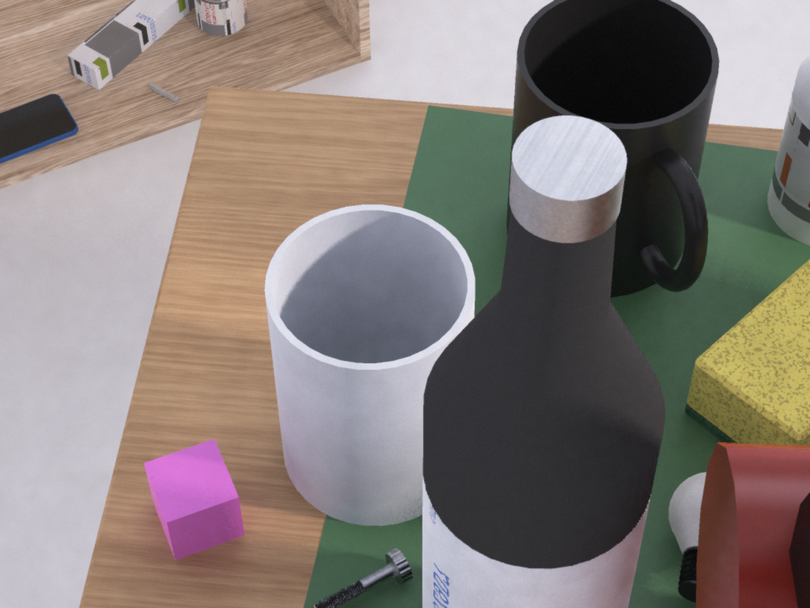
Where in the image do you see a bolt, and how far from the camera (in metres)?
(372, 580), 0.702 metres

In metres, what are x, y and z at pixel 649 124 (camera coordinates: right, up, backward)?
(0.101, 0.074, -0.714)

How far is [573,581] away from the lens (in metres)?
0.556

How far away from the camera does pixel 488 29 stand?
7.182 ft

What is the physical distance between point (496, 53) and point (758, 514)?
5.522 ft

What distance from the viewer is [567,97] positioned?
81.2 centimetres

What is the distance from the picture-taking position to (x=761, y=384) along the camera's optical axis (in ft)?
2.375

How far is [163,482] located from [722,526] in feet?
0.835

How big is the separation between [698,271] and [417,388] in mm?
155

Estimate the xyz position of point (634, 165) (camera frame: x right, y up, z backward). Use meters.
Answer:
(0.097, 0.059, -0.731)

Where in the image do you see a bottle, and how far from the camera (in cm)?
(543,402), 50.0 cm

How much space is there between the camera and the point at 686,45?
76.4 cm

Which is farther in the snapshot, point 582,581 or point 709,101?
point 709,101

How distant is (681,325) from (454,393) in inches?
11.56

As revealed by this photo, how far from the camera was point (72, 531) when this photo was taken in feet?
5.733

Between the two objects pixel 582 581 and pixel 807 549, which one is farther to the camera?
pixel 582 581

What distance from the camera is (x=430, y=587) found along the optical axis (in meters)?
0.606

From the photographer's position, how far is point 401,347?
757 millimetres

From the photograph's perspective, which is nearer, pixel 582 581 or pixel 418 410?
pixel 582 581
